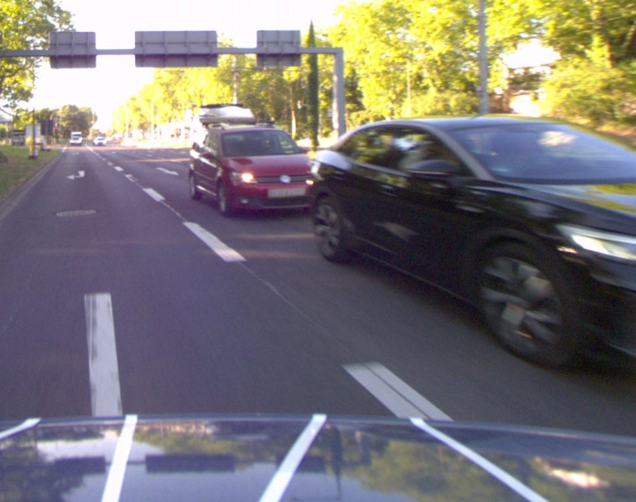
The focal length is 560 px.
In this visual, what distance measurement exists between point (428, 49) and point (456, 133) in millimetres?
9542

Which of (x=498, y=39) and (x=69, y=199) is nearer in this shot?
(x=69, y=199)

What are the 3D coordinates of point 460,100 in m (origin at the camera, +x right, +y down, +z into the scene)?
(14.31, -16.23, 65.14)

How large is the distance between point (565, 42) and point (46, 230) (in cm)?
5175

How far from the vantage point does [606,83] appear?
4945 cm

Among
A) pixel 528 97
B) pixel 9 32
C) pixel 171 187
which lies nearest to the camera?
pixel 171 187

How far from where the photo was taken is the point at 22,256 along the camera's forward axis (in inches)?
277

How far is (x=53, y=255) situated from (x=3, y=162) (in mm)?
21341

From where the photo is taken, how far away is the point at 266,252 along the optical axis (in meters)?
8.38

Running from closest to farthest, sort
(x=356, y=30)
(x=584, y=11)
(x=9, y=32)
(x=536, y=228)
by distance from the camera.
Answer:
(x=536, y=228)
(x=9, y=32)
(x=584, y=11)
(x=356, y=30)

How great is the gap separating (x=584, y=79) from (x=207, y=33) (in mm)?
32501

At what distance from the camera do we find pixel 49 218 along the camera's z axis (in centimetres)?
1007

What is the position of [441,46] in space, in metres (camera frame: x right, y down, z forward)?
(11.14, -19.25, 56.13)

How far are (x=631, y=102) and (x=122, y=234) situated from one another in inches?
1911

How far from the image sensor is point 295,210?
9.40 m

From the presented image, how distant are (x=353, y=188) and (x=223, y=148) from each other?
4828 mm

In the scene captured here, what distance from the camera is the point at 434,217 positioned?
4620mm

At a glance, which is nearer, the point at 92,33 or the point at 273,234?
the point at 273,234

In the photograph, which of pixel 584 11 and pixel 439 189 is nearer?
pixel 439 189

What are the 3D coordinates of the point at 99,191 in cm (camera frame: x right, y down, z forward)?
(-606, -151, 1485)

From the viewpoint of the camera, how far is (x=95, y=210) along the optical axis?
11245mm

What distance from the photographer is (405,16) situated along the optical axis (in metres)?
62.5

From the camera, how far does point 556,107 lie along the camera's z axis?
50531 mm
